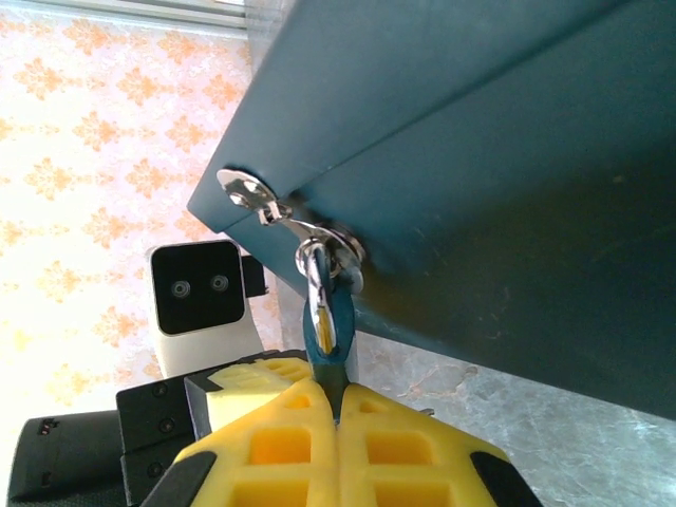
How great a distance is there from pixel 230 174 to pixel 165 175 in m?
0.606

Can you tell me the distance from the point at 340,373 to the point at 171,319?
128 mm

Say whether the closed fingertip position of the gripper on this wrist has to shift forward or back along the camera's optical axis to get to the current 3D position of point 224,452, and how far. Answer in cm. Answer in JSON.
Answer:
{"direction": "back", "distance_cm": 3.0}

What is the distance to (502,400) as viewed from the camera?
0.693ft

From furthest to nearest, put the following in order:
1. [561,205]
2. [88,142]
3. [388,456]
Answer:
[88,142], [388,456], [561,205]

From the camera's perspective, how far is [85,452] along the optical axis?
21.0 cm

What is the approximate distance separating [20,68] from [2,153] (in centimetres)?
12.3

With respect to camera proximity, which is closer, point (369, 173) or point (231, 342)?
point (369, 173)

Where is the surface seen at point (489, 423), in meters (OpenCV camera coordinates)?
(0.079, 0.093, 0.221)

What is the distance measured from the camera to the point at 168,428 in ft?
0.569

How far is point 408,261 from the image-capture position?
0.078 m

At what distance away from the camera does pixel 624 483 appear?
15.7 centimetres

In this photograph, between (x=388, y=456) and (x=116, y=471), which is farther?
(x=116, y=471)

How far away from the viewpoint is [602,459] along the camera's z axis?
16.4 centimetres

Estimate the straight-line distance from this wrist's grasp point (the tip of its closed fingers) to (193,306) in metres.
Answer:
0.124

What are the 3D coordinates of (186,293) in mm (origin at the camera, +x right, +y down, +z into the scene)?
(-73, 20, 194)

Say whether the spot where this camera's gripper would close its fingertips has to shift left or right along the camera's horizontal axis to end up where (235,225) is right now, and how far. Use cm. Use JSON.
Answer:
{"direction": "left", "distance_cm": 3.6}

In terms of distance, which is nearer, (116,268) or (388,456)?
(388,456)

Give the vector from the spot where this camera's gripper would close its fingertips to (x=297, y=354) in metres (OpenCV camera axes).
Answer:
(-0.021, 0.012, 0.092)

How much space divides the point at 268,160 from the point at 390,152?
30mm

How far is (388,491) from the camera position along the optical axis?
0.190ft

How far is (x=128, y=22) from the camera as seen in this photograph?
62.2cm

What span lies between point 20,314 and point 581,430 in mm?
649

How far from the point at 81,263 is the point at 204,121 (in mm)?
281

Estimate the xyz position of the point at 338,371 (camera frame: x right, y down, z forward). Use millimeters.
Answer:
(-1, 26, 89)

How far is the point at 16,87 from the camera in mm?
561

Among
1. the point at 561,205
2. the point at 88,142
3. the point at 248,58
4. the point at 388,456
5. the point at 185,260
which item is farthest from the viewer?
the point at 248,58
